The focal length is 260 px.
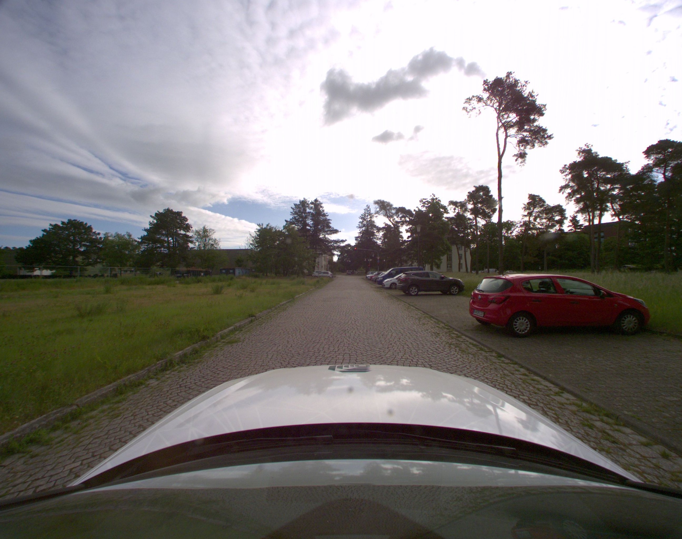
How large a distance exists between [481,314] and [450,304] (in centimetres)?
538

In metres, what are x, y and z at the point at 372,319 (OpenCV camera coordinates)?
(0.82, 1.57, 7.90)

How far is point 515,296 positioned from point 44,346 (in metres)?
10.0

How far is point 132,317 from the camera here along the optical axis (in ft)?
27.8

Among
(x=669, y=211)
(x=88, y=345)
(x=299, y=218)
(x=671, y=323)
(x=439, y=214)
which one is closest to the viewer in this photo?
(x=88, y=345)

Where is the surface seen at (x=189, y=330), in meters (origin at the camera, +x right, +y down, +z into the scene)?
(-3.63, 1.43, 5.95)

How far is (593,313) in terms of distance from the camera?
6022 millimetres

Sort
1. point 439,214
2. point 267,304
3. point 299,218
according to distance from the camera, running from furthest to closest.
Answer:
1. point 299,218
2. point 439,214
3. point 267,304

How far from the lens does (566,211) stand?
62.2 m

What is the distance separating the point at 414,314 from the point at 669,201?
51.4 m

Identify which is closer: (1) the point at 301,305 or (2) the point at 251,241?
(1) the point at 301,305

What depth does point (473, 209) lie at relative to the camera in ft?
157

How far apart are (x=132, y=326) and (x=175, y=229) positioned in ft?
254

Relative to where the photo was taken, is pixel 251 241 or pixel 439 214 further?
pixel 439 214

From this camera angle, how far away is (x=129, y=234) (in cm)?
7169

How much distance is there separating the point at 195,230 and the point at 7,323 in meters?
72.0

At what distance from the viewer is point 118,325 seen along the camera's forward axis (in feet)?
22.6

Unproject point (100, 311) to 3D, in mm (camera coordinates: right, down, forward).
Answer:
(-8457, 1465, 8792)

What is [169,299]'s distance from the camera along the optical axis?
43.3 feet

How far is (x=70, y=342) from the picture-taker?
5142mm

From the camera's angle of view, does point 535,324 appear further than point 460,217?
No

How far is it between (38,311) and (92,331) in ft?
20.5

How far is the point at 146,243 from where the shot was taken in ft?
208
